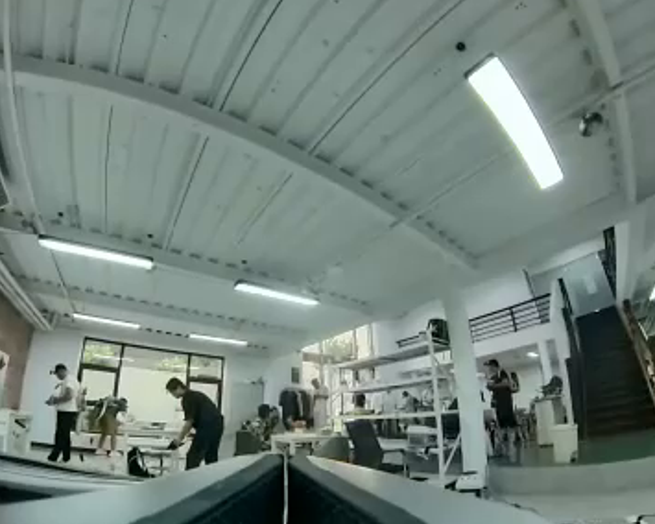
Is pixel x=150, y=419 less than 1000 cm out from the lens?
yes

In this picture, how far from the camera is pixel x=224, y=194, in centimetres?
Roughly 249.7 cm.

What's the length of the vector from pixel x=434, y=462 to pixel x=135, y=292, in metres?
My estimate is 5.133 m.

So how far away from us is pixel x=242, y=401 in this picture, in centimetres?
Its depth is about 458.8 cm.

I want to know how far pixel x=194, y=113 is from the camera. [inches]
Somewhere near 64.8 in.

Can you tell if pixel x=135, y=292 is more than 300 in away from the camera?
no

